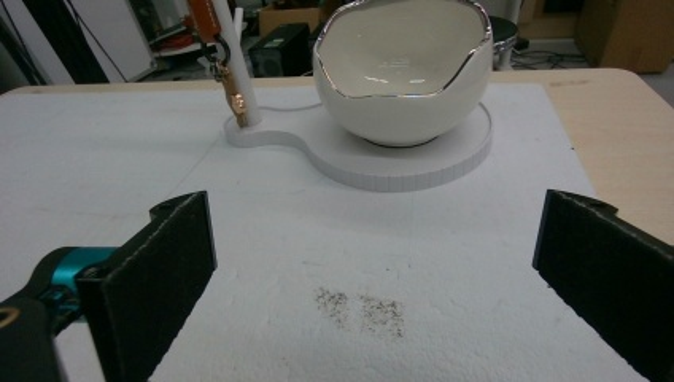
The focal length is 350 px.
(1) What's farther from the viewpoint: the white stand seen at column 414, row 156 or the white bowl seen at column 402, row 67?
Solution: white bowl
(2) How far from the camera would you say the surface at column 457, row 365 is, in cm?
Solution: 16.2
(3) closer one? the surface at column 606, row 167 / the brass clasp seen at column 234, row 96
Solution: surface at column 606, row 167
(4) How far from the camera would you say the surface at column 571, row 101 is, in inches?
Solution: 14.1
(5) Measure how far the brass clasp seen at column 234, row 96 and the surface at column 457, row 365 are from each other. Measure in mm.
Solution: 272
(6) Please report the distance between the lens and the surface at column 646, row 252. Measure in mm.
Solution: 63
